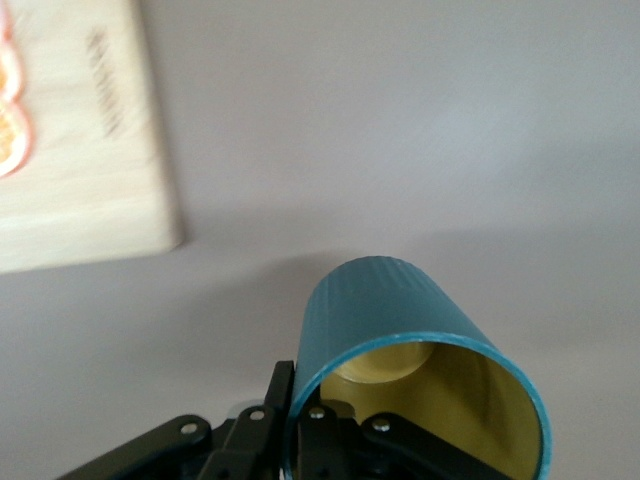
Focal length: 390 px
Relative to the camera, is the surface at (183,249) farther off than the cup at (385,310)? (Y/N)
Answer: Y
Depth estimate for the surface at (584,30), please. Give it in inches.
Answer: About 10.6 in.
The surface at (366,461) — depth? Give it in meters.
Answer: 0.107 m from the camera.
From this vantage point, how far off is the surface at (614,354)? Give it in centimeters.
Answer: 30.2 cm or so.
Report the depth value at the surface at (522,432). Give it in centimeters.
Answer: The depth is 13.3 cm.
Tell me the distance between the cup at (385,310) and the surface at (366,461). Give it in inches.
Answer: 1.8 in or so.
